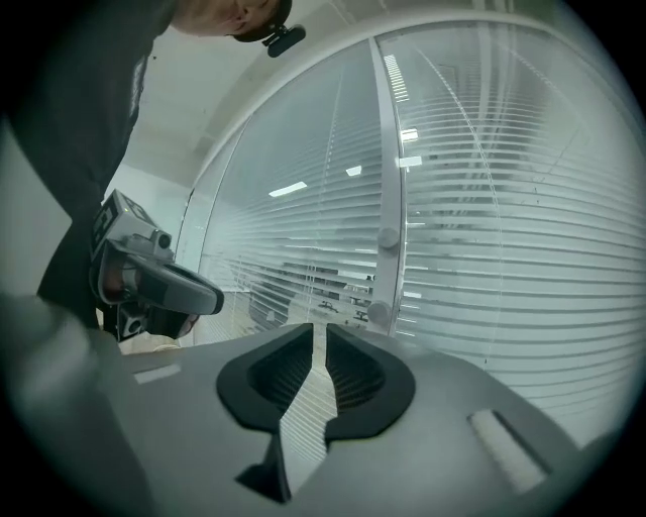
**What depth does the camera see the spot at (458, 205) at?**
~158 millimeters

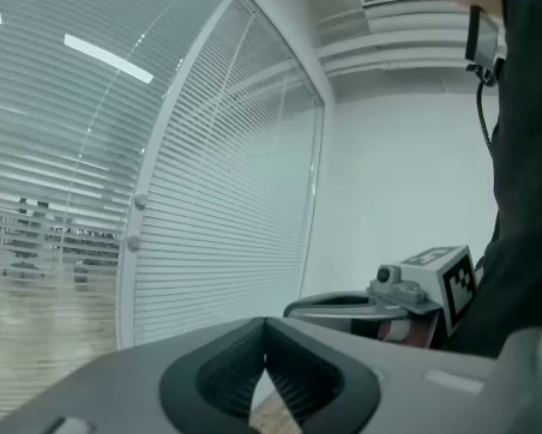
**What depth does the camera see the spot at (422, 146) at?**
~847 millimeters

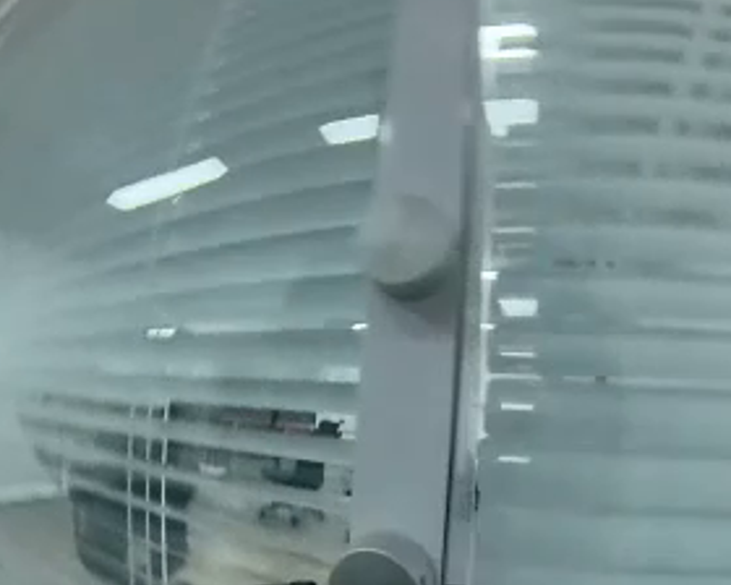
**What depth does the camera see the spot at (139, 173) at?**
~270 millimeters

